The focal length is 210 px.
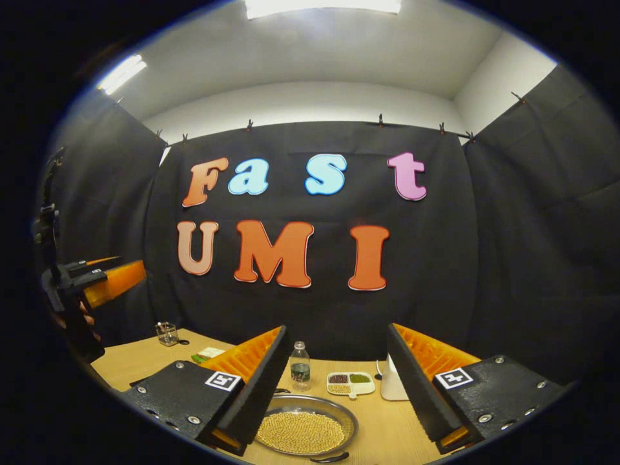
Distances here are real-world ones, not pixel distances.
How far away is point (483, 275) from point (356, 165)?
0.848 meters

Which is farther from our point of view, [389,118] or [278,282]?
[389,118]

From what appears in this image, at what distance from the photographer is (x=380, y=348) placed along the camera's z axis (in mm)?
716

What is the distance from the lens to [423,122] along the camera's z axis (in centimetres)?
129.7

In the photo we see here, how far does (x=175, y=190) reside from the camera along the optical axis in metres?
0.953

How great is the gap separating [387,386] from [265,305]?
61.6 centimetres

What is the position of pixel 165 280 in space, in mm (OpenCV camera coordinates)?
(-753, 265, 842)

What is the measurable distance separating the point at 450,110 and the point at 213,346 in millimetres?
2686

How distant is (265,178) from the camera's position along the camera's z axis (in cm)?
95.7

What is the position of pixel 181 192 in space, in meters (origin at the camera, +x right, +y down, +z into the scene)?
(-0.698, -0.246, 0.943)

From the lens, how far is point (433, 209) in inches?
32.19

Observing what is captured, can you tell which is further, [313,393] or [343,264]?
[343,264]

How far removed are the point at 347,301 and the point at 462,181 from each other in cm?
87.9

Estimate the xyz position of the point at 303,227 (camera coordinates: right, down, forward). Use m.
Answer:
(-0.029, -0.026, 0.877)

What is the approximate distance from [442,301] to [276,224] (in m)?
0.817

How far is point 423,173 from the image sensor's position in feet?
2.896

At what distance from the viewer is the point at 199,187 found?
0.937 m

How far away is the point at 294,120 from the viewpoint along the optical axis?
136.4cm

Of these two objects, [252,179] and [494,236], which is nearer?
[494,236]

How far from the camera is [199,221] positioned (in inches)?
35.73

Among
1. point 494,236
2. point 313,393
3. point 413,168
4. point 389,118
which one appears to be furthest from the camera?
point 389,118

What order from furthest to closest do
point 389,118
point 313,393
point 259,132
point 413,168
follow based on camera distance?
point 389,118 > point 259,132 > point 413,168 > point 313,393

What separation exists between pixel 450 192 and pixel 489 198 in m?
0.211
